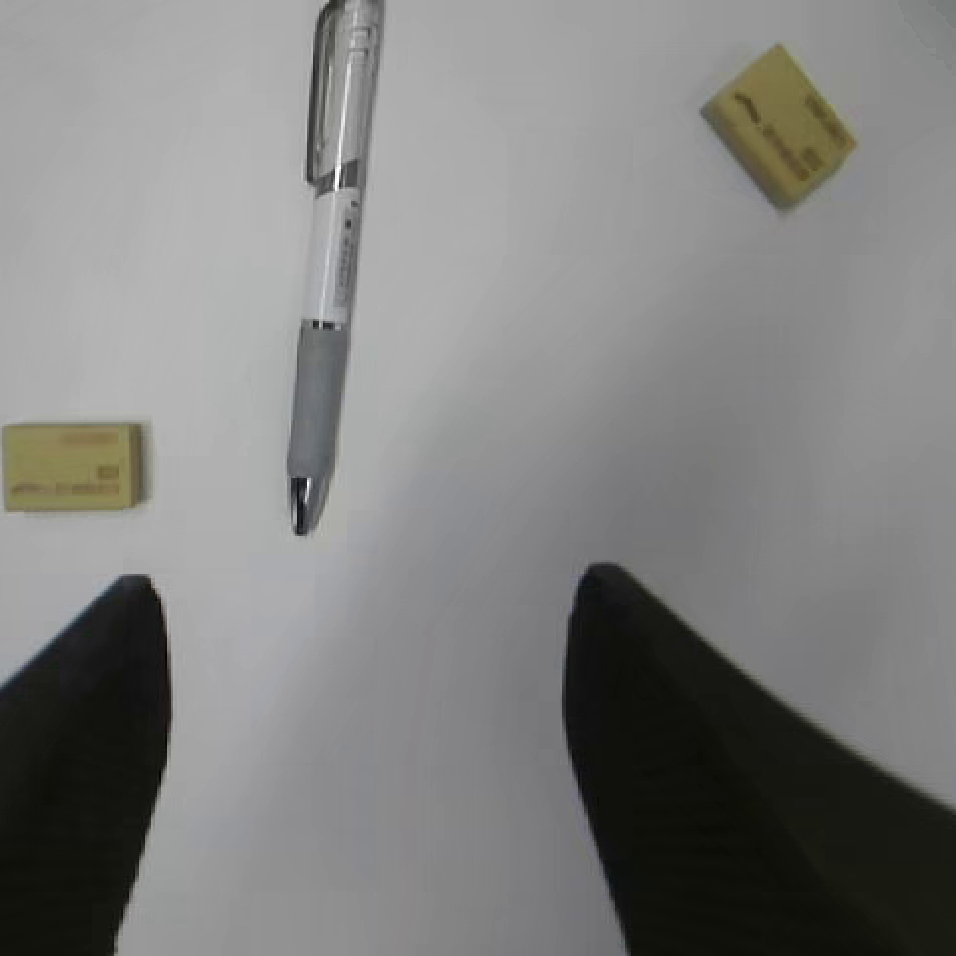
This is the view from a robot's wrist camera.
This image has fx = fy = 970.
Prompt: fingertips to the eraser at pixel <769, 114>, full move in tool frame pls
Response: Travel 10.1 cm to the right, 4.6 cm up and 15.3 cm forward.

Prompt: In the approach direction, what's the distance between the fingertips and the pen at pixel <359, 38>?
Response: 16.4 cm ahead.

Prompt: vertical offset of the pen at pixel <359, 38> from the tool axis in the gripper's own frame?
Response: Offset is 6.3 cm up.

